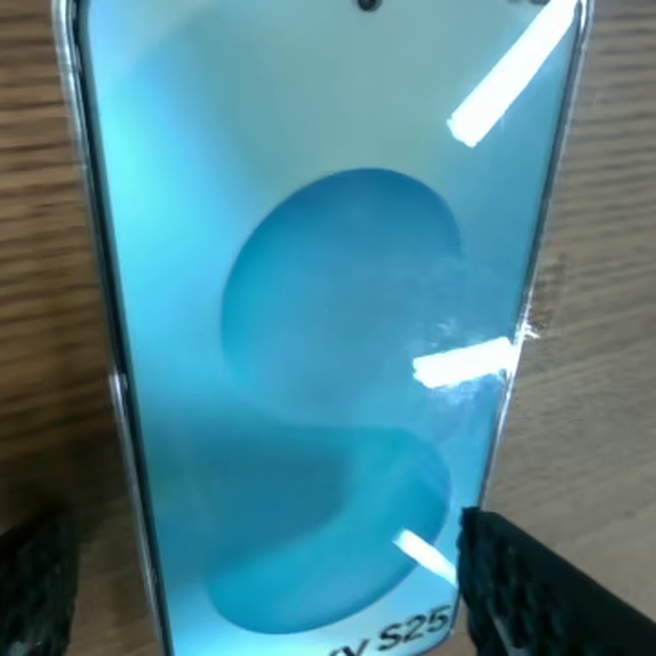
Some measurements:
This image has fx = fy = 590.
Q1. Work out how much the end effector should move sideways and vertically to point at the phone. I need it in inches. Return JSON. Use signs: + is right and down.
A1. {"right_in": 0.3, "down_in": -2.4}

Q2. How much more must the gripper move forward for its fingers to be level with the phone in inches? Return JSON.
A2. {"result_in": 0.6}

